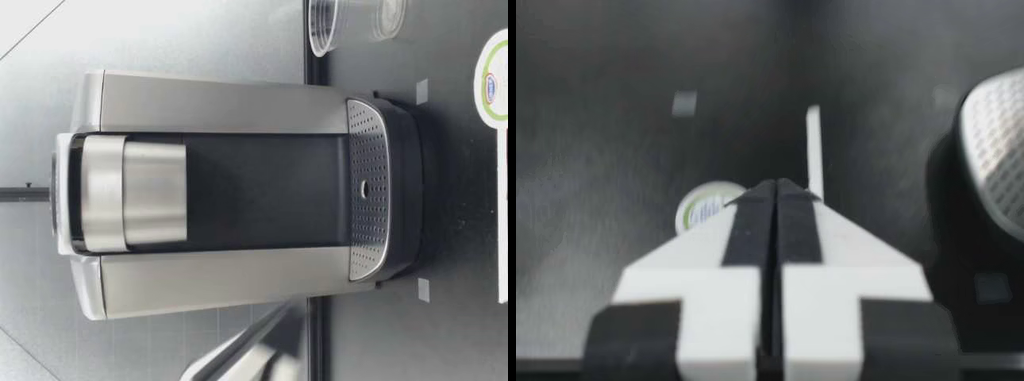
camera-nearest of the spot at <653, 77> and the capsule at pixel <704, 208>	The capsule at pixel <704, 208>
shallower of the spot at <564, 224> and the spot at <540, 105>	The spot at <564, 224>
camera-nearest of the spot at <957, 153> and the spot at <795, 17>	The spot at <957, 153>
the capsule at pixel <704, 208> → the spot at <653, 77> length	0.171 m
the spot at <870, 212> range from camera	0.349 m
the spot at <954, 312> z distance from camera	0.306 m
